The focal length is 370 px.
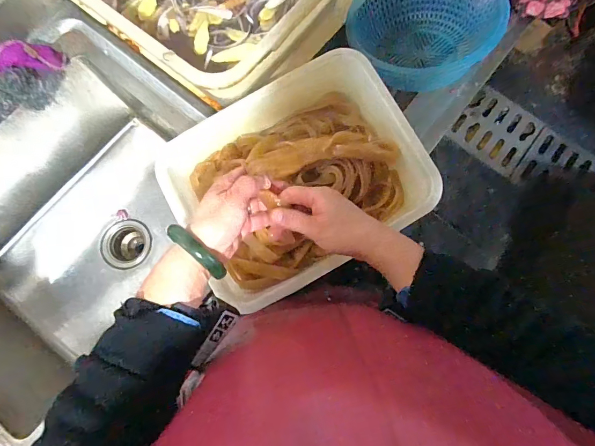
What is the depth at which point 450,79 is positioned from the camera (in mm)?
594

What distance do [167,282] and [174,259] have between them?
2.3cm

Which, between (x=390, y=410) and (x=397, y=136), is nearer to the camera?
(x=390, y=410)

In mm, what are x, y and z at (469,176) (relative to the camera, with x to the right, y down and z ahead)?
(704, -193, 1454)

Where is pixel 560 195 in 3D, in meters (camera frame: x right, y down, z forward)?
(0.994, -0.105, 1.334)

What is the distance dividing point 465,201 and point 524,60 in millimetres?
651

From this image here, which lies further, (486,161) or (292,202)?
(486,161)

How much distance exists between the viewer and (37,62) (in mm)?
639

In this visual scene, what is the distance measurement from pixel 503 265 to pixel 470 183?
1.867 ft

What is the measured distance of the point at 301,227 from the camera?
0.394 meters

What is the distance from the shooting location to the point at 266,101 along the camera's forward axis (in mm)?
531

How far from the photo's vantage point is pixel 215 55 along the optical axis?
56.0 centimetres

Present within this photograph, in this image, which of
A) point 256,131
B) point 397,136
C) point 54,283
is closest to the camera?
point 397,136

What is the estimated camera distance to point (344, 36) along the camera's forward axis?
0.617 meters

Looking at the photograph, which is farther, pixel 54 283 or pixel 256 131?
pixel 54 283

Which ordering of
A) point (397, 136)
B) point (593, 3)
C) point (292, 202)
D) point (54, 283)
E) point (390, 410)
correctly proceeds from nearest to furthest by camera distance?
point (390, 410) < point (292, 202) < point (397, 136) < point (54, 283) < point (593, 3)

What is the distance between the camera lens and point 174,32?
57.3cm

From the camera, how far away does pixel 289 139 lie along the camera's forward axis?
0.554 metres

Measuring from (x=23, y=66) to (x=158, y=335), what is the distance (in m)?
0.586

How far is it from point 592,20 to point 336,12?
1435 mm

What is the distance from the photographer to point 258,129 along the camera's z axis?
572mm

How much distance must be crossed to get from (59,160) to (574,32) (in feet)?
6.402

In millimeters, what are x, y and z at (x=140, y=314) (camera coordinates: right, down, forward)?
(-137, 80, 330)
